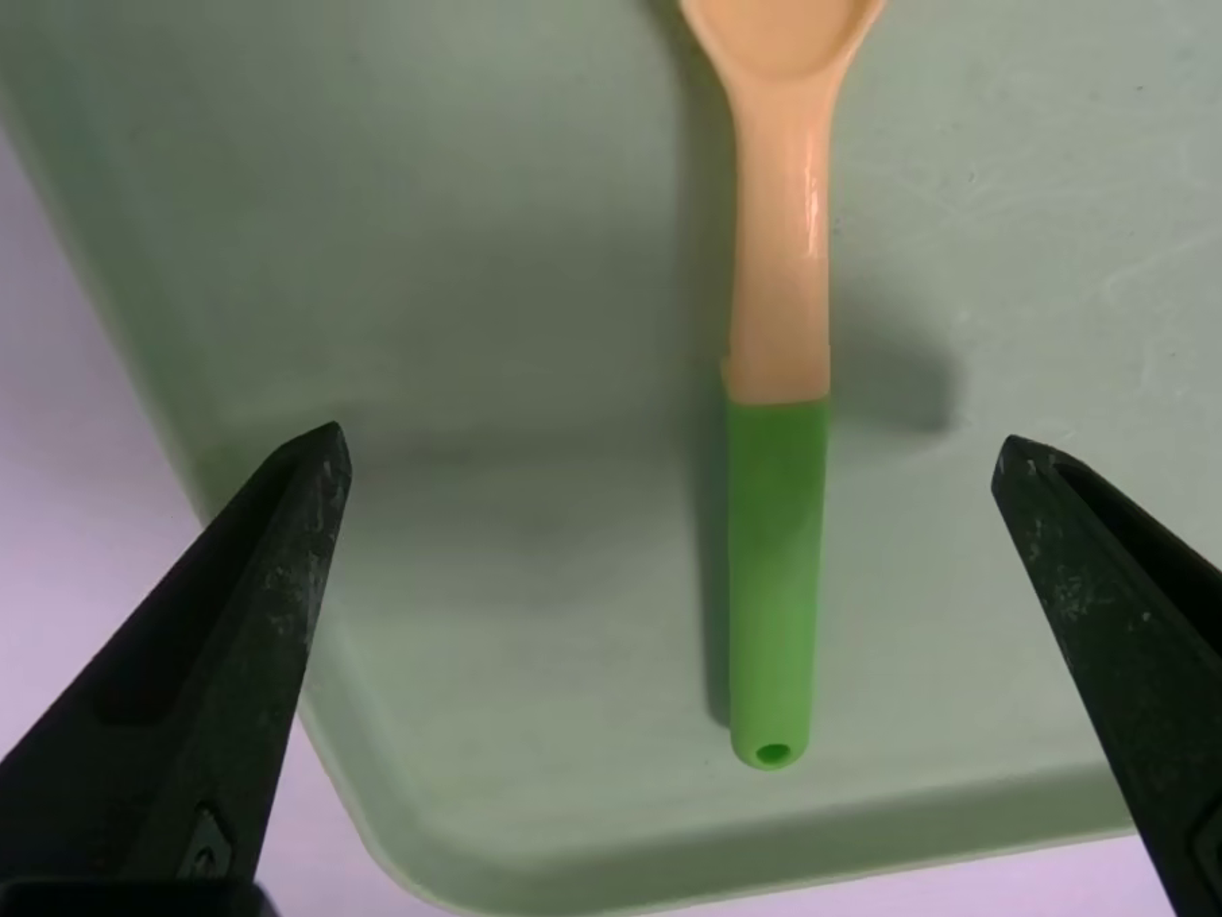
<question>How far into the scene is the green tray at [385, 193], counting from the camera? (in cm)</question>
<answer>Looks like 11.5 cm.</answer>
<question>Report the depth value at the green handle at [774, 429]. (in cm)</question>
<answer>12.0 cm from the camera.</answer>
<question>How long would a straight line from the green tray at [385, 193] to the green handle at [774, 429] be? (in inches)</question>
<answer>It's about 2.4 in.</answer>
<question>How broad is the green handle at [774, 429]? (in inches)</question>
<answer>I'd put it at 0.5 in.</answer>
